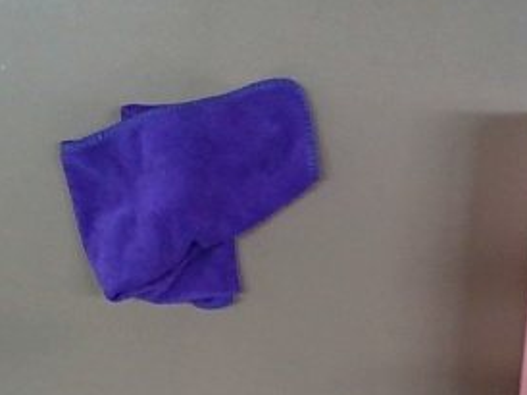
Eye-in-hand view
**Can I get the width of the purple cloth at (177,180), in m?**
~0.169 m

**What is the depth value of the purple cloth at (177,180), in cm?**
~49.7 cm

